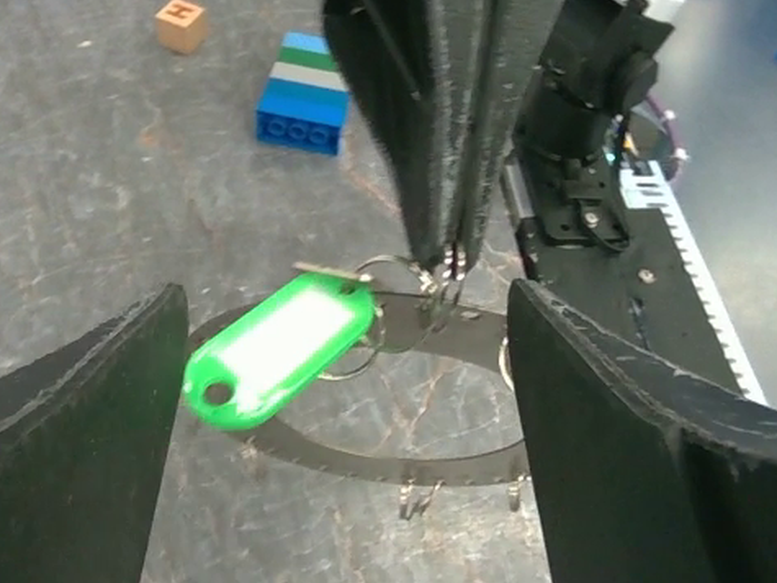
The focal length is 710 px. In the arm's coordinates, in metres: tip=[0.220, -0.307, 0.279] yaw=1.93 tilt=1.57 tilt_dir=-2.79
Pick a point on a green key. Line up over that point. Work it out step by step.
Green key: at (272, 352)
Spot straight below the gripper: (340, 332)
Gap right in the image ≈ -0.015 m
Gap up in the image ≈ -0.006 m
Image right, in the arm's axes = (cos(yaw), sin(yaw)) = (cos(1.93), sin(1.93)) = (-0.352, 0.936)
Image up, in the arm's axes = (-sin(yaw), cos(yaw)) = (-0.936, -0.352)
Move = gap right × image right + gap up × image up = -0.015 × (-0.352, 0.936) + (-0.006) × (-0.936, -0.352) = (0.011, -0.012) m
New position = tip + move = (0.220, -0.307) + (0.011, -0.012) = (0.231, -0.319) m
Distance to move = √(0.011² + (-0.012)²) = 0.016 m
Lined up to begin with (within 0.02 m)? 0.016 < 0.02, so yes
